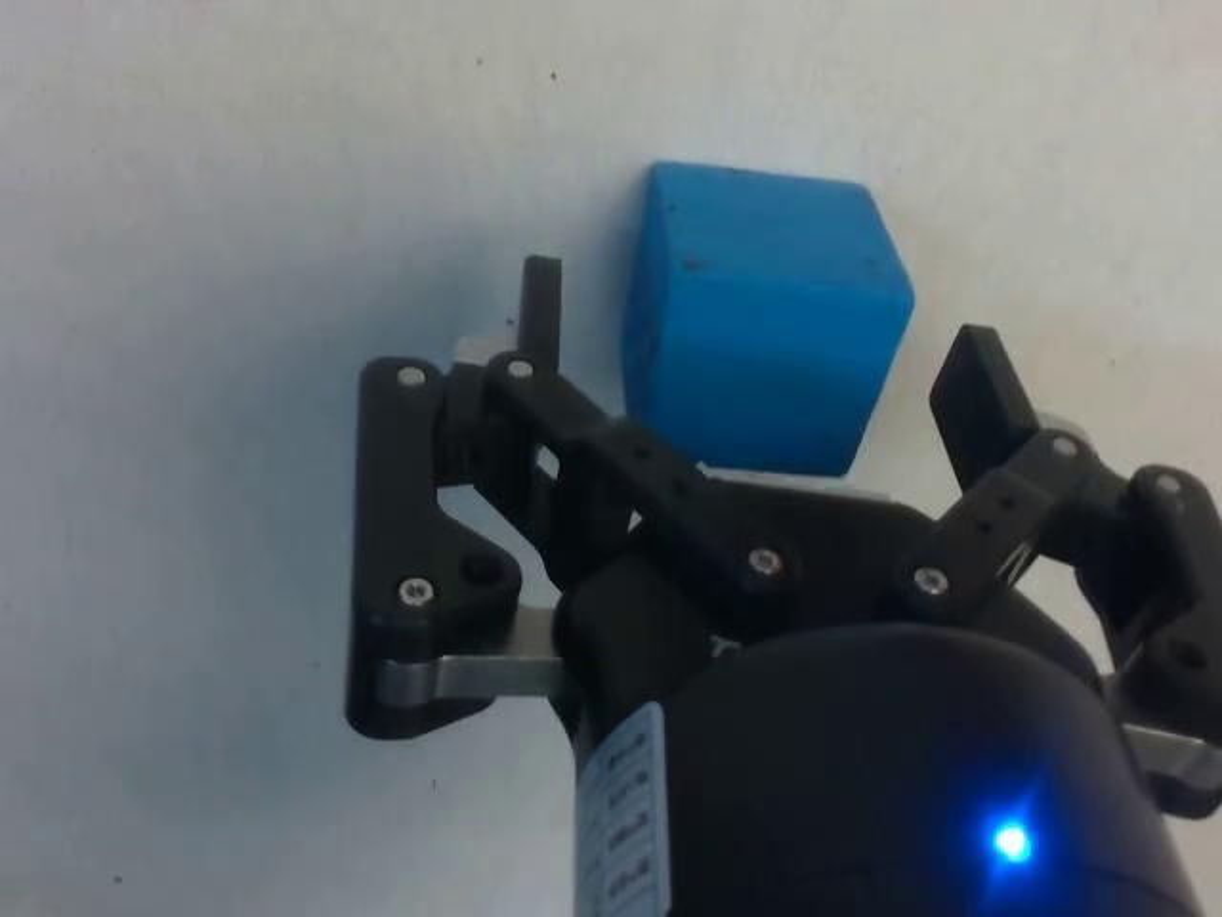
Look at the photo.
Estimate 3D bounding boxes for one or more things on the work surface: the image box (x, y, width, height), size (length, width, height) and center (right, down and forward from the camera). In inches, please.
1. blue block: [622, 162, 291, 314]; [2.0, 1.9, 2.0]; [1.2, -1.4, 10.3] in

